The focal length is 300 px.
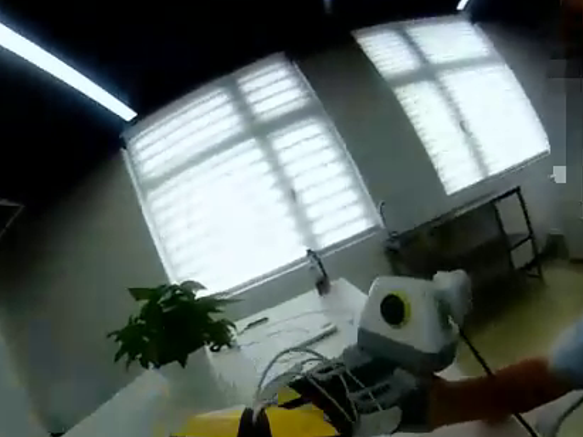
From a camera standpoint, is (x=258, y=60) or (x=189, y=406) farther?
(x=258, y=60)

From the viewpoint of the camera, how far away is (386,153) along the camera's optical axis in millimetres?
2476

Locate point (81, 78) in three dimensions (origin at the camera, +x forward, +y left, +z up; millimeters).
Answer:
(1421, 1259, 968)

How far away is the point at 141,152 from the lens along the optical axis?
253.0 centimetres

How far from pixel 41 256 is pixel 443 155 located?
407.2 centimetres

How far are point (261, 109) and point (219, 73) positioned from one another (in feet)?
1.910

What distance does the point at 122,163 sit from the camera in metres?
2.452

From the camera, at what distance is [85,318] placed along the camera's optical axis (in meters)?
2.249

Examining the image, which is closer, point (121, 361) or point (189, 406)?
point (189, 406)

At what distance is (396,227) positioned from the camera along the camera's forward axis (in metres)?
2.412

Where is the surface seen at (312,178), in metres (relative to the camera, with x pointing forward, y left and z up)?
(2.499, -0.181, 0.338)

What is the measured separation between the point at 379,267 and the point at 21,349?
13.047ft

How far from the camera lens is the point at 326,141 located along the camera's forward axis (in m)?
2.531

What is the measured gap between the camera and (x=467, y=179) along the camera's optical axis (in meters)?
2.447

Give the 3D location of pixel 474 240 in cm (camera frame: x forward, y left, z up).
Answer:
(230.2, -162.3, -12.0)

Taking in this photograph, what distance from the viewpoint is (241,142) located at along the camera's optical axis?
252.5 cm

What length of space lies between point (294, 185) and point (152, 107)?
60.36 inches

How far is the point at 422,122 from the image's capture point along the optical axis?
249.6 centimetres

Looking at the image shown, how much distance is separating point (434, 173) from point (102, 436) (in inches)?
110.84

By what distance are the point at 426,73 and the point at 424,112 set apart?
48.2 cm
